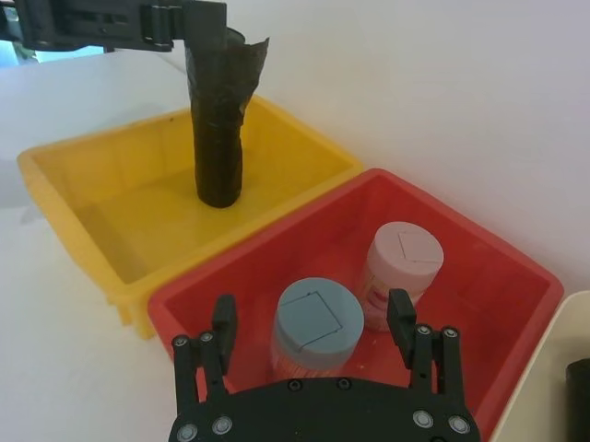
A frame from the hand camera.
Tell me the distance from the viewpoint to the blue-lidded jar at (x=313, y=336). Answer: 19.4 cm or so.
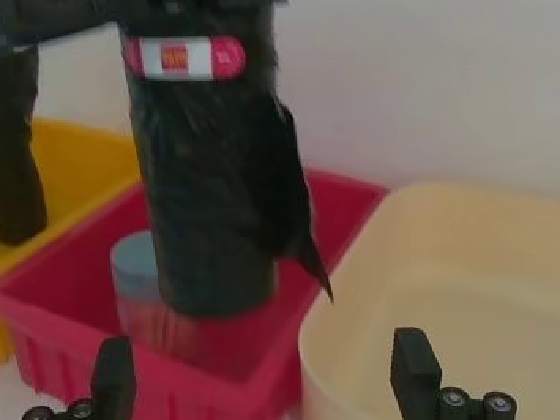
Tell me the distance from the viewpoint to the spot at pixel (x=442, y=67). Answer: 47.5 cm or so.
